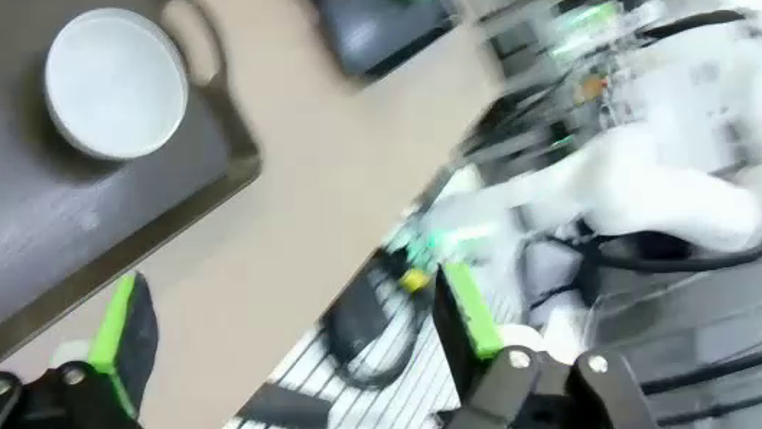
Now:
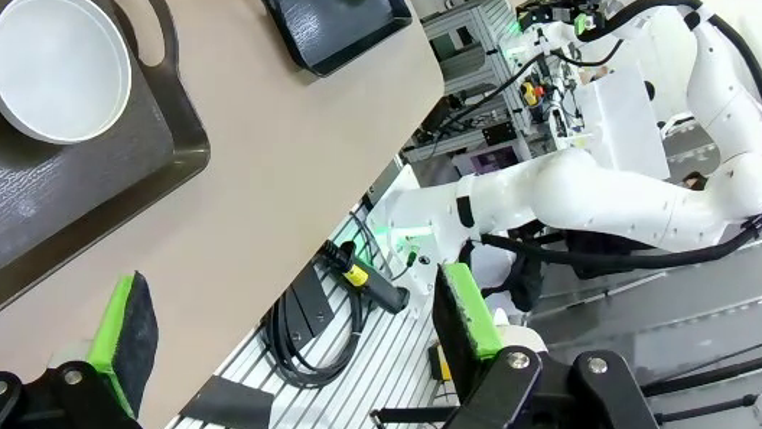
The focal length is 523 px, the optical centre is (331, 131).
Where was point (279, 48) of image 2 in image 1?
[332, 55]
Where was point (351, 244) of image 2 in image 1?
[404, 250]
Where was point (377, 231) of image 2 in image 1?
[432, 236]
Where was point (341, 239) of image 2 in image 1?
[395, 245]
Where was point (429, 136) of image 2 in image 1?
[489, 134]
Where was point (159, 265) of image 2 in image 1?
[217, 271]
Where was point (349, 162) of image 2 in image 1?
[404, 166]
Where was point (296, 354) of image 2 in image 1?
[355, 358]
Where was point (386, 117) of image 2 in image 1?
[440, 120]
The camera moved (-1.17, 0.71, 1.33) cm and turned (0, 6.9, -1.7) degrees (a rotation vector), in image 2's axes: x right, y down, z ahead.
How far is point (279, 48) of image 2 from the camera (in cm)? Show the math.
Same point in image 1: (332, 55)
Lens distortion: small
Corrected for the turn = (332, 55) rotated by (0, -6.9, 1.7) degrees = (271, 54)
Shift in x = 271 − 279 = -8 px, too small to triangulate
Depth ≈ 63.3 cm
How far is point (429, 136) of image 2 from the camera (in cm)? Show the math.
Same point in image 1: (489, 134)
Lens distortion: small
Corrected for the turn = (489, 134) rotated by (0, -6.9, 1.7) degrees = (422, 138)
Shift in x = 422 − 429 = -7 px, too small to triangulate
Depth ≈ 262.1 cm
